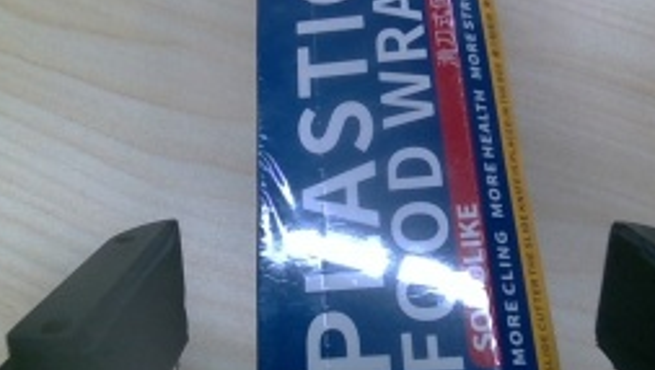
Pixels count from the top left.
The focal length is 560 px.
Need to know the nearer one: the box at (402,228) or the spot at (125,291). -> the spot at (125,291)
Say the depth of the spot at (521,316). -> around 89 millimeters
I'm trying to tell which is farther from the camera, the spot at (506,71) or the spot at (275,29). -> the spot at (506,71)
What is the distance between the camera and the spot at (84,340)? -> around 63 millimeters
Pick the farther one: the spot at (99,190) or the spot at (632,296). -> the spot at (99,190)
